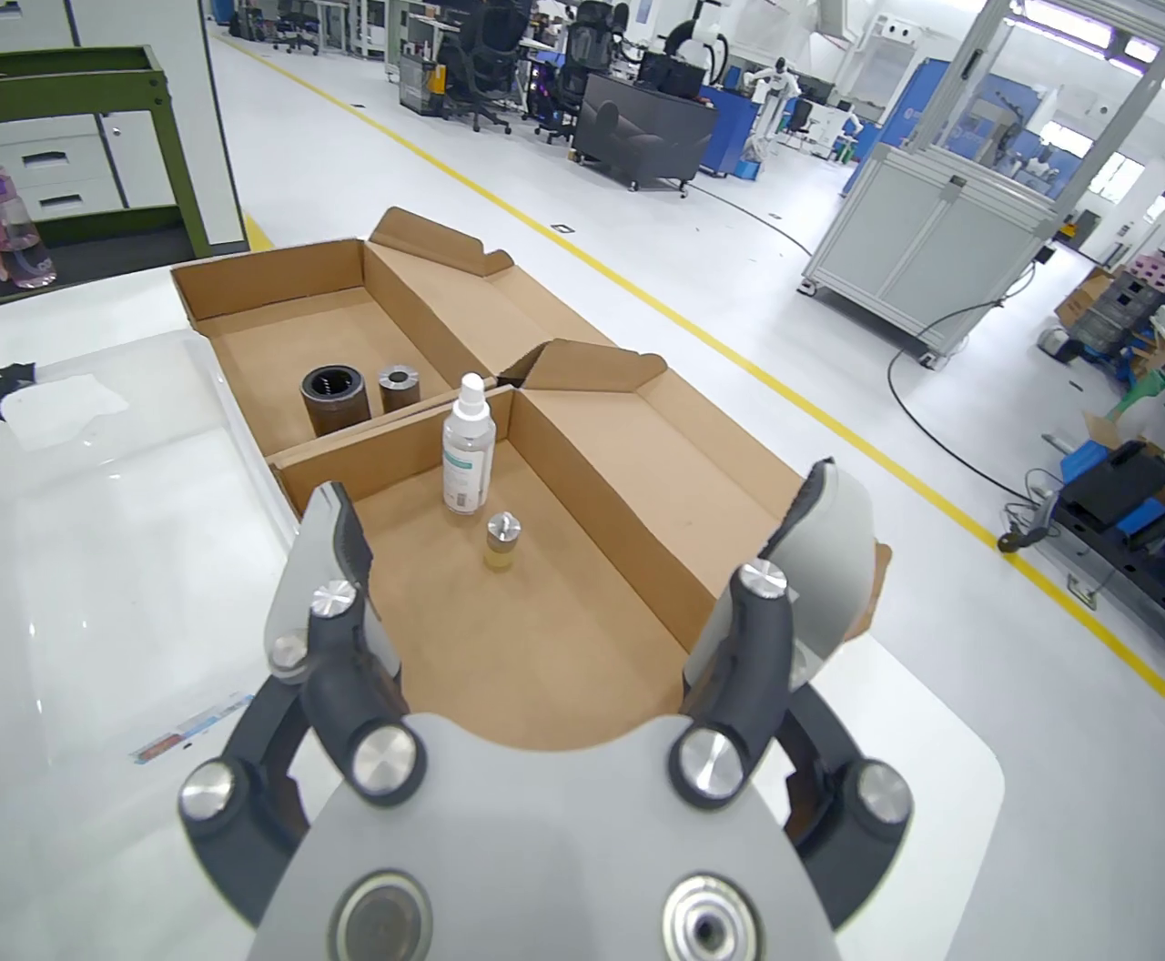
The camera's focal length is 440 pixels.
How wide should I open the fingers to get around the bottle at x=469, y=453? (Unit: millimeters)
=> 40 mm wide.
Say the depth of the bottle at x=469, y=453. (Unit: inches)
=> Around 13.2 in.
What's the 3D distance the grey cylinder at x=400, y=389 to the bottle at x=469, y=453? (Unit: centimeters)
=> Best guess: 13.2 cm.
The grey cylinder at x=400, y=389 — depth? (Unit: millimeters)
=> Estimated at 414 mm.
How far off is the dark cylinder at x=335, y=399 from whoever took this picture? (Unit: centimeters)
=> Around 36.3 cm.
